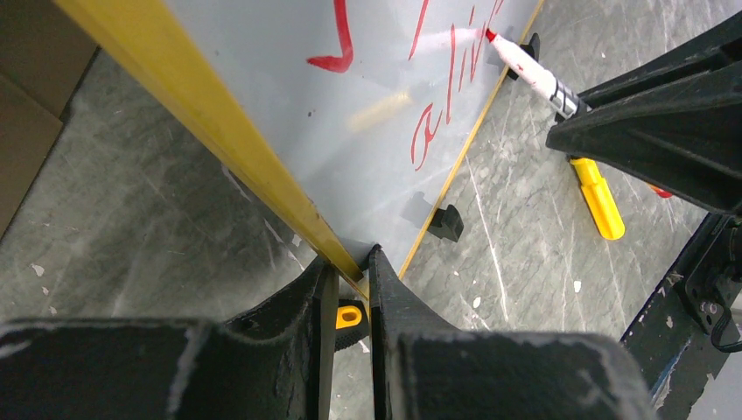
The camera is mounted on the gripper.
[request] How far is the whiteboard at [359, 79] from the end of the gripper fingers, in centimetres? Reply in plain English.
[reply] The straight-line distance between the gripper tips and the whiteboard at [359, 79] is 8.1 cm.
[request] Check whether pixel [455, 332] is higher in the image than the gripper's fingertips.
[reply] No.
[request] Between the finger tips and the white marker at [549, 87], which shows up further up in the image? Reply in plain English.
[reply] The white marker at [549, 87] is further up in the image.
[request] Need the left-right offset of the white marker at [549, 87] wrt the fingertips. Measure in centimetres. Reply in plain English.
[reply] The horizontal offset in the image from the tool tip to the white marker at [549, 87] is 8.7 cm right.
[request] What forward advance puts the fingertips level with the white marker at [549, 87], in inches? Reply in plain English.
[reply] The approach-axis offset between the TCP and the white marker at [549, 87] is 2.8 in.
